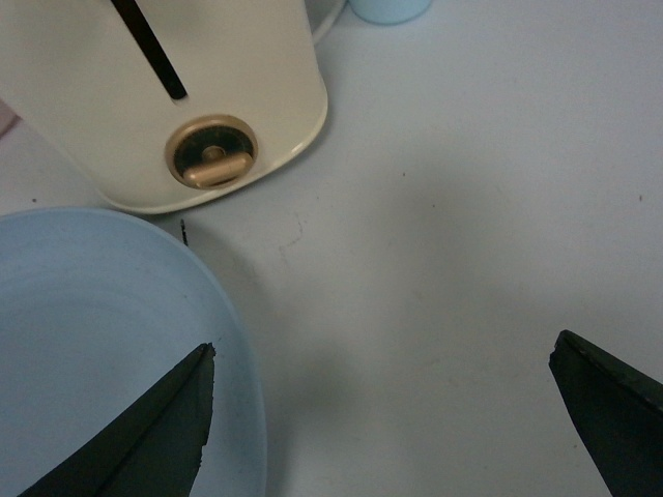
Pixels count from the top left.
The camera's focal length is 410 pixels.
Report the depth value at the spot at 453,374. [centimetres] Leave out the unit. 16.7
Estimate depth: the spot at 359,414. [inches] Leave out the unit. 6.5
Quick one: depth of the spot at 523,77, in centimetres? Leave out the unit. 23.4
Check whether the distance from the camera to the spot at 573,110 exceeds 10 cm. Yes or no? Yes.
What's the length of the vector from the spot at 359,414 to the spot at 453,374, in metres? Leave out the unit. 0.041
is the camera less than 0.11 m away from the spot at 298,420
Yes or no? No.
